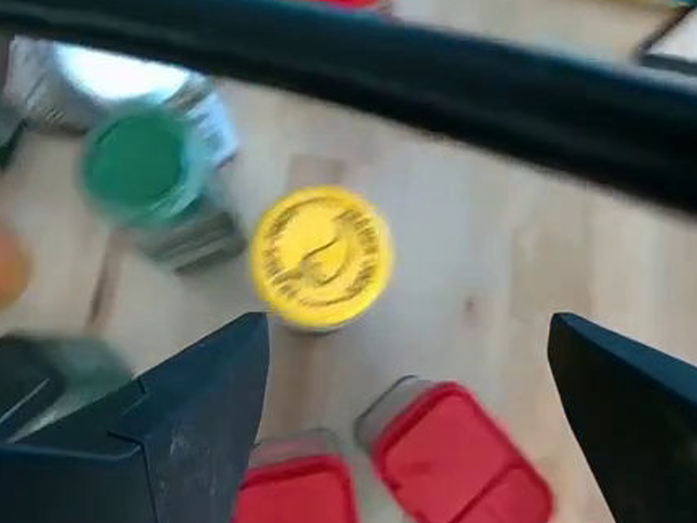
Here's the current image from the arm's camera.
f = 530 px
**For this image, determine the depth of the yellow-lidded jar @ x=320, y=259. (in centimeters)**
It's 17.7 cm away.

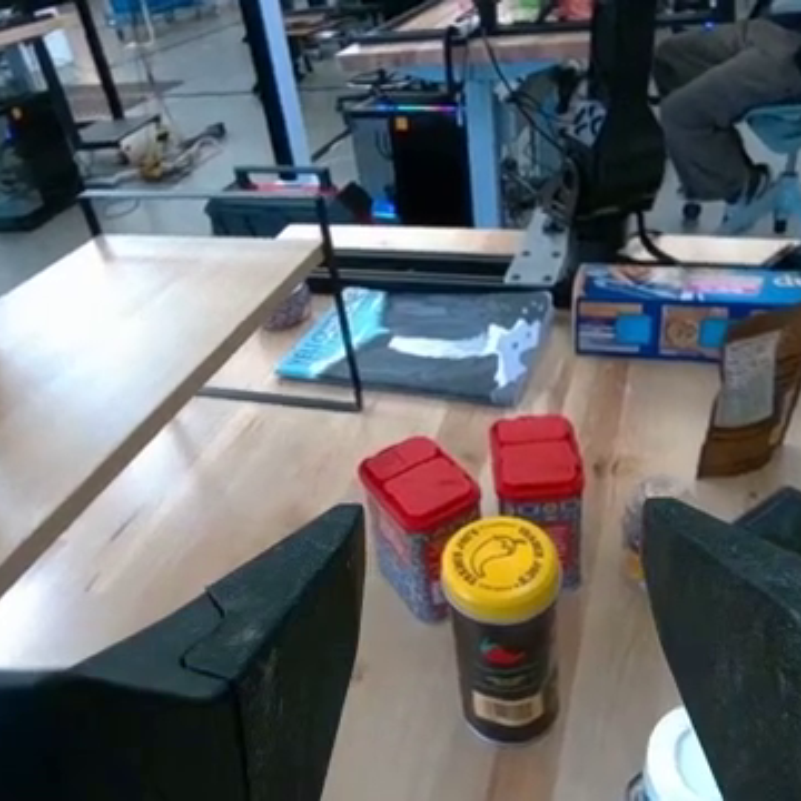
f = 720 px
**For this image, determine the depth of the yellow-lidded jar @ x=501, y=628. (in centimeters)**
It's 29.2 cm away.

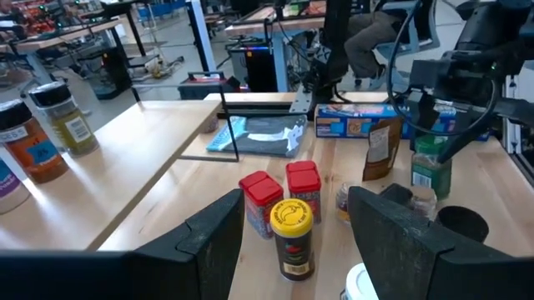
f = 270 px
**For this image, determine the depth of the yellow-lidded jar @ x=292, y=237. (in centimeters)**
It's 30.0 cm away.

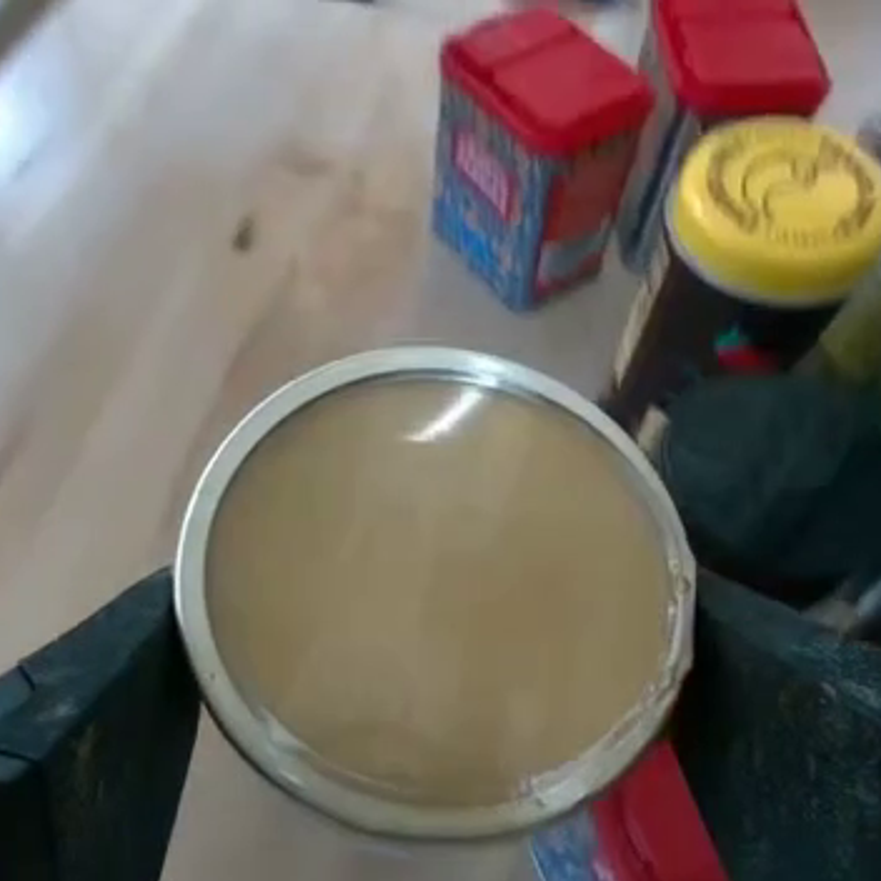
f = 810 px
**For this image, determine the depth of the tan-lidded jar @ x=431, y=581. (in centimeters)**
It's 9.4 cm away.

